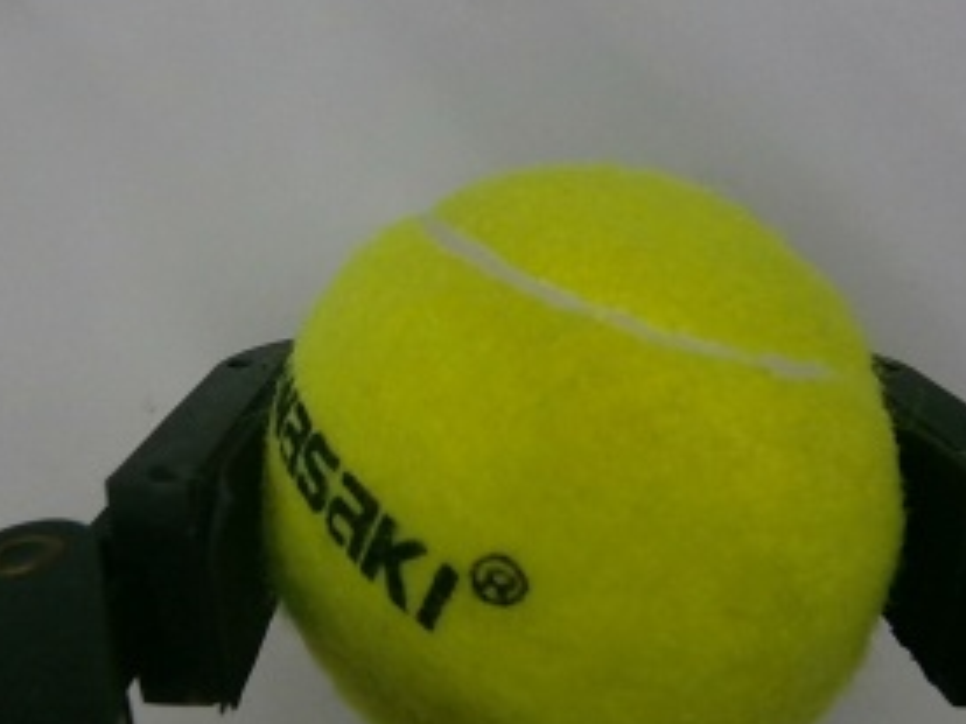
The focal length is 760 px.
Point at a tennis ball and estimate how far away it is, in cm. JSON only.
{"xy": [582, 484], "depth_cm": 5.9}
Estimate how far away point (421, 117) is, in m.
0.138
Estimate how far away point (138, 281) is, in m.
0.132
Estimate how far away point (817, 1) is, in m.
0.144
